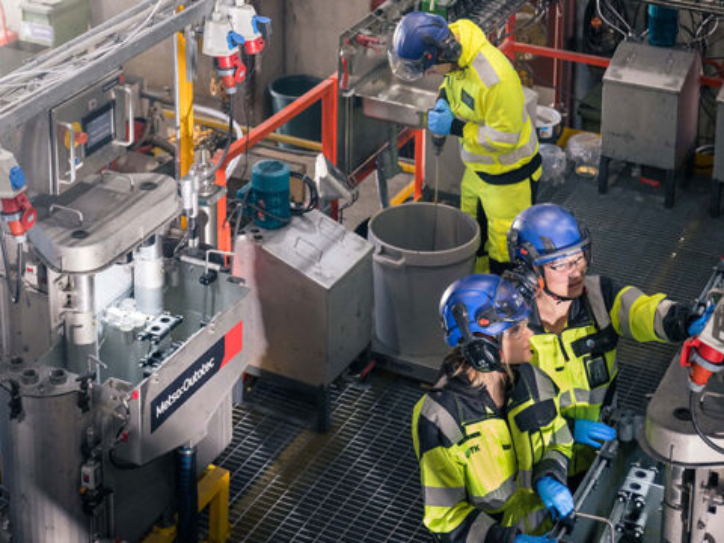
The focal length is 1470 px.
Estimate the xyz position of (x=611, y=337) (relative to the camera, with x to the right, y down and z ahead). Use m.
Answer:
(1.03, 0.27, 6.11)

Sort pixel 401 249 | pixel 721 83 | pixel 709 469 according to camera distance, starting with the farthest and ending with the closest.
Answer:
1. pixel 721 83
2. pixel 401 249
3. pixel 709 469

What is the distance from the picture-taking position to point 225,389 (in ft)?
21.3

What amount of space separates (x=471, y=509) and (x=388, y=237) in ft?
10.7

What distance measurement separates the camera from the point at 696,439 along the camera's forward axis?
180 inches

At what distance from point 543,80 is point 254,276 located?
201 inches

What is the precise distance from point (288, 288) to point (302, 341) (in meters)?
0.29

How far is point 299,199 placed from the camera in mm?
10062

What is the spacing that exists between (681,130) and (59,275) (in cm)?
509

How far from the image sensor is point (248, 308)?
7.10 metres

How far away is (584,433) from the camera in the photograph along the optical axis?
5947mm

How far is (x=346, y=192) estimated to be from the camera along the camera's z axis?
805cm

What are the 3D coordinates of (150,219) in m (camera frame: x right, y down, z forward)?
(-0.86, -0.21, 5.97)

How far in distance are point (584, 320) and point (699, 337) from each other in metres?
1.67

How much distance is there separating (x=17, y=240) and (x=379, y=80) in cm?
361

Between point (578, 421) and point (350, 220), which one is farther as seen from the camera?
point (350, 220)

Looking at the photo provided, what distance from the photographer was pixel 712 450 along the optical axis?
4.56m

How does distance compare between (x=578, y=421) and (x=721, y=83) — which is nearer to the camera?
(x=578, y=421)

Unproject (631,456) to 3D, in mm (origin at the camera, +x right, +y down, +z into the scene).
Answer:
(1063, 729, 5823)

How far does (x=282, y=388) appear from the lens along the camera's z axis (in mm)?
8054

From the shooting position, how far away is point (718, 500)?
4.64m

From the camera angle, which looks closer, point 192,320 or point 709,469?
point 709,469

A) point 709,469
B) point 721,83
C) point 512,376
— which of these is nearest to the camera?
point 709,469
